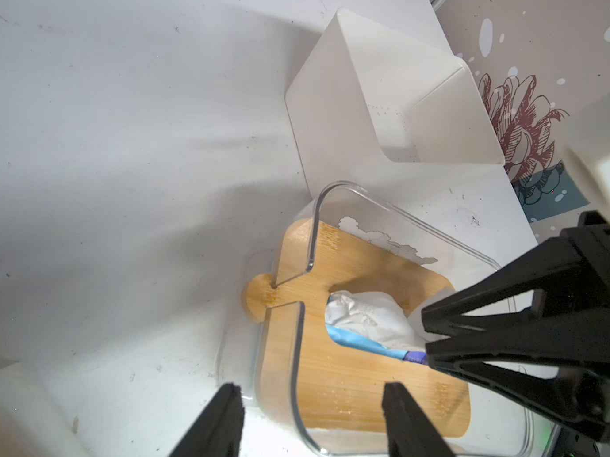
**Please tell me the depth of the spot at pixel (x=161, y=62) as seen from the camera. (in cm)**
Around 24 centimeters

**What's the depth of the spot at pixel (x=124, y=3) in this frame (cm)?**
Around 24 centimeters

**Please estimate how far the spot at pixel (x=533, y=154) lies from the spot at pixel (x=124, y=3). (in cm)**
Around 69 centimeters

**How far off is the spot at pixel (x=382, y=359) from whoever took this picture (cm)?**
Around 19 centimeters

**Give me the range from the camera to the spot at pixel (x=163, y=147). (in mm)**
Around 225 millimeters

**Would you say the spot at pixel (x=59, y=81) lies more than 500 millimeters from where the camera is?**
No

